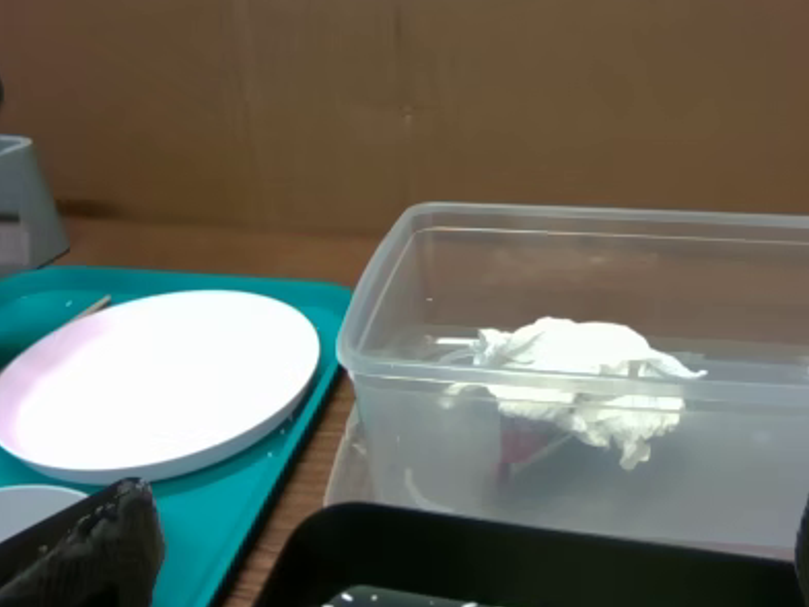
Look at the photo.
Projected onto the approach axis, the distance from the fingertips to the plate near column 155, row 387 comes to 27.1 centimeters.
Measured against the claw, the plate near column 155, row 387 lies left.
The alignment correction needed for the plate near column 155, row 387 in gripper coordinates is 20.0 centimeters to the left and 16.5 centimeters down.
